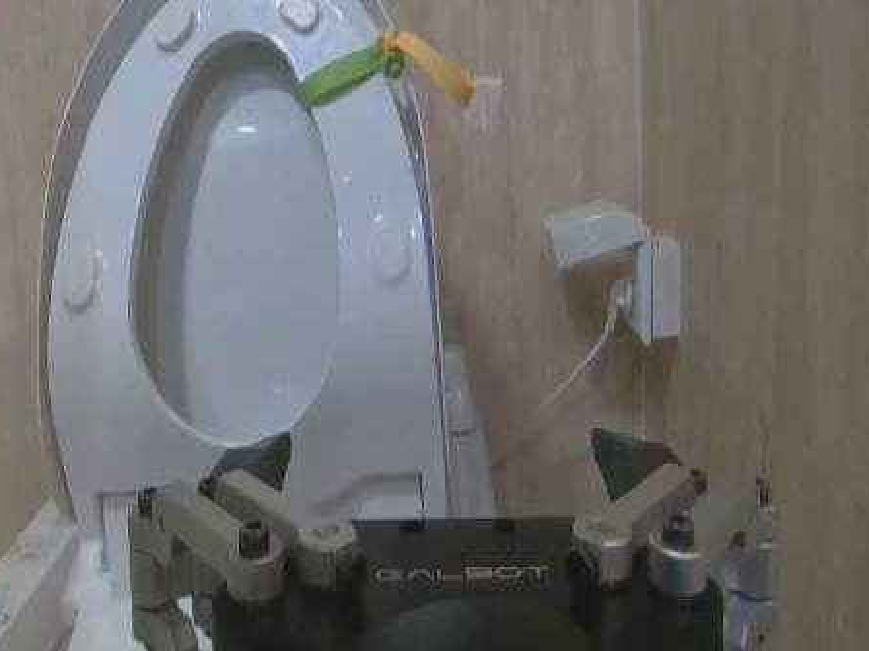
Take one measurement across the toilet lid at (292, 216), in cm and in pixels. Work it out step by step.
Physical size ≈ 37.1 cm
Edges: (43, 231), (428, 208)
Size in the image = √((428 − 43)² + (231 − 208)²) = 386 px
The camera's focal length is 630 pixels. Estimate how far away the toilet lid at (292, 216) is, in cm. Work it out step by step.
Distance from the camera = focal length × physical size ÷ size in the image = 630 × 37.1 ÷ 386 = 60.6 cm
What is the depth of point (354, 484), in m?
0.593
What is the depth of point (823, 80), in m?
0.476
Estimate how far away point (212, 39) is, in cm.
62.6
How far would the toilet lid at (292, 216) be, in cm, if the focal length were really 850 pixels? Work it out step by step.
Distance from the camera = focal length × physical size ÷ size in the image = 850 × 37.1 ÷ 386 = 81.7 cm
